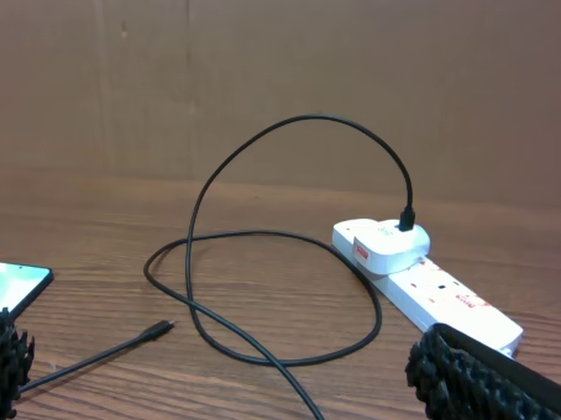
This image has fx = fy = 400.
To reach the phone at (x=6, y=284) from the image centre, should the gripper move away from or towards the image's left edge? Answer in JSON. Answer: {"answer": "towards"}
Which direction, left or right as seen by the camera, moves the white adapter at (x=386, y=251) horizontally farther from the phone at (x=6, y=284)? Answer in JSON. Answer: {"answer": "right"}
